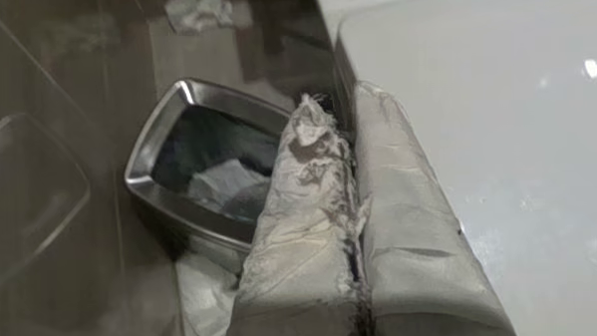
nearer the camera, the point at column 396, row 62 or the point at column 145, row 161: The point at column 396, row 62
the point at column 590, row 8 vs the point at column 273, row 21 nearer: The point at column 590, row 8
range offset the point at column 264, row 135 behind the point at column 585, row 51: 9 inches
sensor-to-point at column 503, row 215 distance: 23 inches
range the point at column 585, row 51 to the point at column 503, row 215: 7 inches
